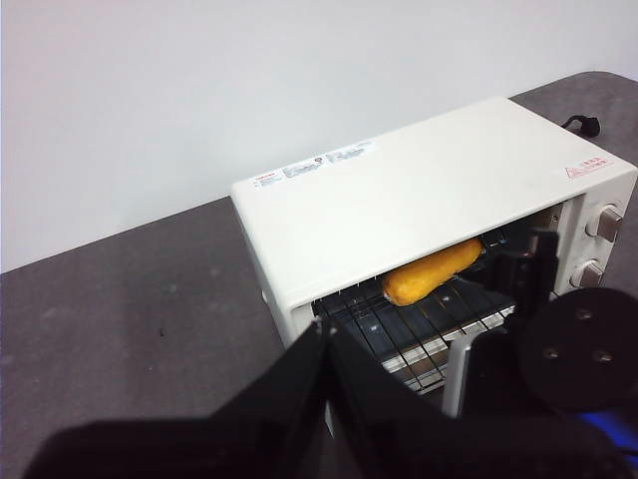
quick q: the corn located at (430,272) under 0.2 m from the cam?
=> no
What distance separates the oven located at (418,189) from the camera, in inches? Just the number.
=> 17.5
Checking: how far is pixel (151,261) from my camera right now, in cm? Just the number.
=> 74.9
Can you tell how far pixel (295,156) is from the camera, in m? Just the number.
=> 0.863
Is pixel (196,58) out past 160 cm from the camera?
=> no
